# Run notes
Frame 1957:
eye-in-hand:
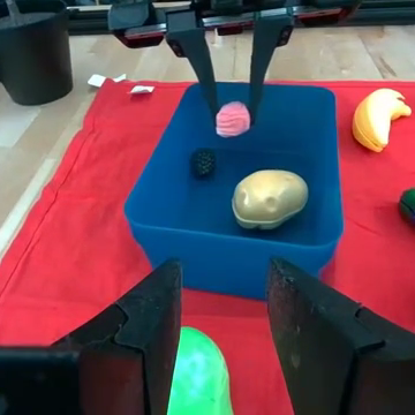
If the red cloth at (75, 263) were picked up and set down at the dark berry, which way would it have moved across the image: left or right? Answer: Right
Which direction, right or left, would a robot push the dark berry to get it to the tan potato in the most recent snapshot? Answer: Right
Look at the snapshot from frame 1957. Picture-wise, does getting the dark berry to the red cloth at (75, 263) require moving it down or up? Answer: Down
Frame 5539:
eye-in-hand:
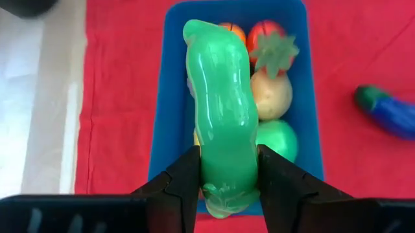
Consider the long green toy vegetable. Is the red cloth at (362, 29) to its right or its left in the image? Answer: Right
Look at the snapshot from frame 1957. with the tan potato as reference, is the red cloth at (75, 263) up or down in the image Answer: Down
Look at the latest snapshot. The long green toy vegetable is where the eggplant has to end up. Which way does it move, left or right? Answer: Left
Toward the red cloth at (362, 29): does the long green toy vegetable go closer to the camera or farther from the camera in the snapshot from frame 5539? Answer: Farther
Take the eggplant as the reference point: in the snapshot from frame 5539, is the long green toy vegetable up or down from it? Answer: Up
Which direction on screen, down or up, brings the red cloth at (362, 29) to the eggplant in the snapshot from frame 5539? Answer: Down
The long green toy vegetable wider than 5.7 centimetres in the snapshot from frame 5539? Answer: No
